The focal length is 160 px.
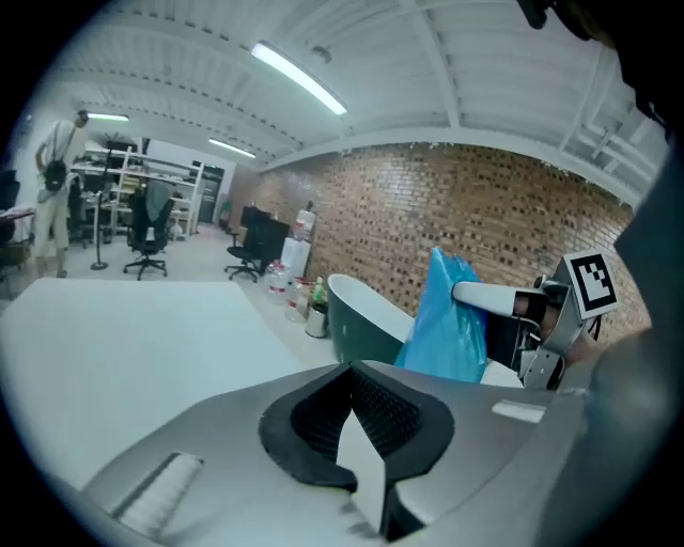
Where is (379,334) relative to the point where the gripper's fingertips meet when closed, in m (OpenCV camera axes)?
(0.222, 0.338, 0.909)

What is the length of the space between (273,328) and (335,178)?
7.060 ft

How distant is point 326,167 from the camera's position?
2286 mm

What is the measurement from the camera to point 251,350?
0.31 meters

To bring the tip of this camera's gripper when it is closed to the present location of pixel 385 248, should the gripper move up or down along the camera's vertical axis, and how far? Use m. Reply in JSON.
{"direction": "up", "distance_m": 0.350}

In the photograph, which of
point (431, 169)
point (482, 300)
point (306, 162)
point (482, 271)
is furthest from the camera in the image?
point (306, 162)

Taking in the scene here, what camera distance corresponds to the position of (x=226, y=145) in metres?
2.51

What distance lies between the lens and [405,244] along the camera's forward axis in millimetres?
1537

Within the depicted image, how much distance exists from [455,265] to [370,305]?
4.737 ft

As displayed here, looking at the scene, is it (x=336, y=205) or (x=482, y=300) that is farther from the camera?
(x=336, y=205)

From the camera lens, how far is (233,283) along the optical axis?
0.57m

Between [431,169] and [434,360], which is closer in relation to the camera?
[434,360]

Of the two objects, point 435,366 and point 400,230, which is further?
point 400,230

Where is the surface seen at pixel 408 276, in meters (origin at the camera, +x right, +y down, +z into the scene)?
(0.622, 0.002, 1.516)

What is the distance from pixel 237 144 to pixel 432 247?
16.165 feet

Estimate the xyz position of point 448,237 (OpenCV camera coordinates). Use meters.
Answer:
(0.924, -0.345, 1.282)

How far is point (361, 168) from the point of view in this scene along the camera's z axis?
187.4cm

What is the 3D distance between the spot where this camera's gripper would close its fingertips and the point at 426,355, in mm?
112

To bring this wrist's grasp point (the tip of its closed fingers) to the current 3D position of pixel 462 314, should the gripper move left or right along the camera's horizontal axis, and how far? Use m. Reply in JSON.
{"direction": "right", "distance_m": 0.130}

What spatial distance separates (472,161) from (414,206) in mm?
748

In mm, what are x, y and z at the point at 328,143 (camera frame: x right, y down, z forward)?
(-286, -2283, 2306)

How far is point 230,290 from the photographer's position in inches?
20.25

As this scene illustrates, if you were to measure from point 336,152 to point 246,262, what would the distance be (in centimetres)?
229.1

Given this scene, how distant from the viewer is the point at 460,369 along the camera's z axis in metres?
0.14

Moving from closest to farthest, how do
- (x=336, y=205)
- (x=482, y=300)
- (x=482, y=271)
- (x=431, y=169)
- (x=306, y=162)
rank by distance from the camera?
(x=482, y=300) < (x=482, y=271) < (x=431, y=169) < (x=336, y=205) < (x=306, y=162)

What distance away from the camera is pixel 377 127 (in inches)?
68.41

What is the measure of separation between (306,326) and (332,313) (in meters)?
0.52
